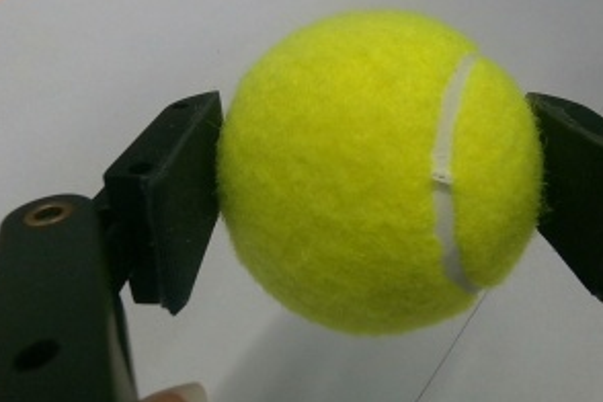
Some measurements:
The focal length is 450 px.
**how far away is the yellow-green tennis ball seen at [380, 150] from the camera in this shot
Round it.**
Looks like 8 cm.

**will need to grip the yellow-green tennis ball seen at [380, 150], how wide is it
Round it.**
Something like 7 cm.

